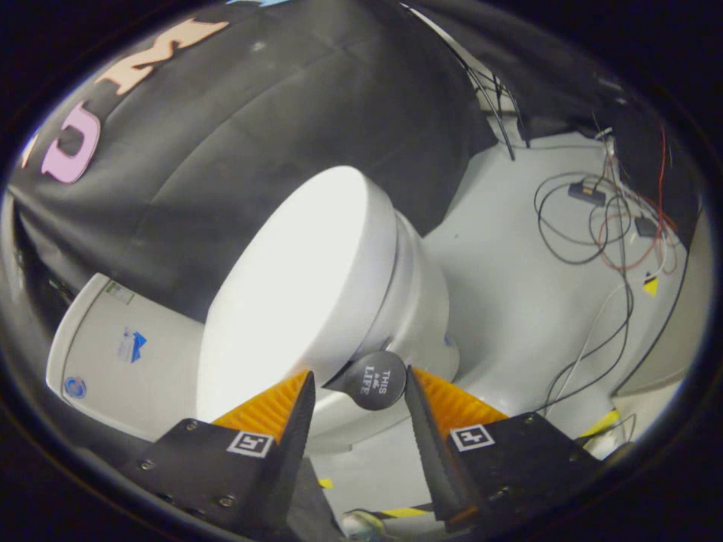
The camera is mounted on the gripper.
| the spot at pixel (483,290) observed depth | 482 mm |
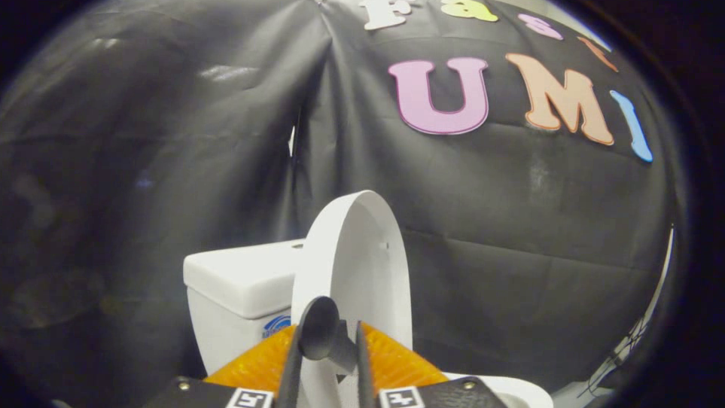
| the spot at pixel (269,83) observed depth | 595 mm |
